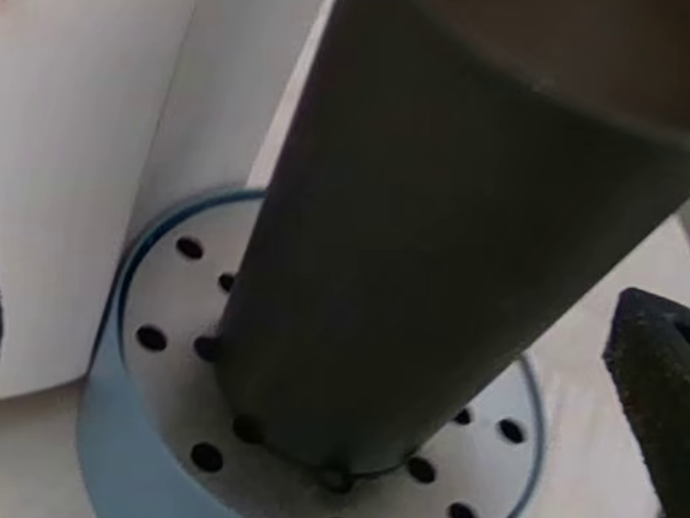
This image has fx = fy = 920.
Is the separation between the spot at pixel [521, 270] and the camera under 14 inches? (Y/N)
Y

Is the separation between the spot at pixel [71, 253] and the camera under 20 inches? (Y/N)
Y

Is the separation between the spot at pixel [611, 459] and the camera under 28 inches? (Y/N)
Y

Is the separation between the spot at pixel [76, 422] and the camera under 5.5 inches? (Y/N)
N

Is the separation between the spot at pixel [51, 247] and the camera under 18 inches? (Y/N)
Y

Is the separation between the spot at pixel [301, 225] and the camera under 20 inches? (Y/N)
Y

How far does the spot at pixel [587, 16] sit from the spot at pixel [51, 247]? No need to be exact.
5 inches

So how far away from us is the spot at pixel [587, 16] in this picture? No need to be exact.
8 inches

